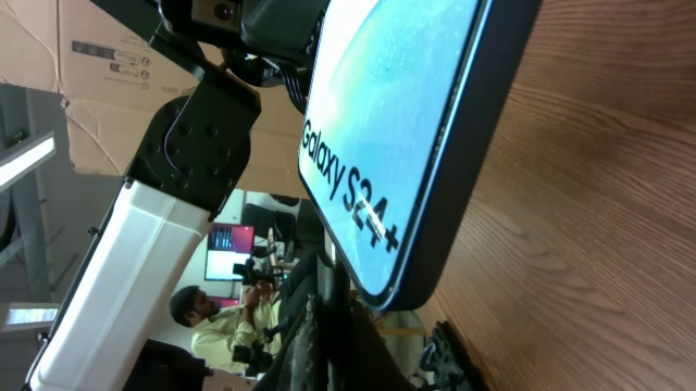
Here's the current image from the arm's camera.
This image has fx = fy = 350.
Q1. Which sits in front relative to the camera, the surface at (417, 85) or the surface at (258, 113)?
A1. the surface at (417, 85)

Q2. Distance from camera: which is greater, the surface at (472, 355) or the surface at (88, 361)?
A2. the surface at (472, 355)

Q3. Between the surface at (552, 16) and the surface at (100, 252), which is further from where the shot was taken?
A3. the surface at (552, 16)

Q4. How far is the surface at (472, 355) from the surface at (100, 252) (cm)? No need to be exact.
A4. 48 cm

Q5. Say whether the surface at (535, 363) is located less than 20 cm from the camera that shot this. Answer yes or no.
A5. no

Q6. What distance separates the surface at (535, 363) from the surface at (417, 85) (cm)? No need to be exact.
A6. 45 cm

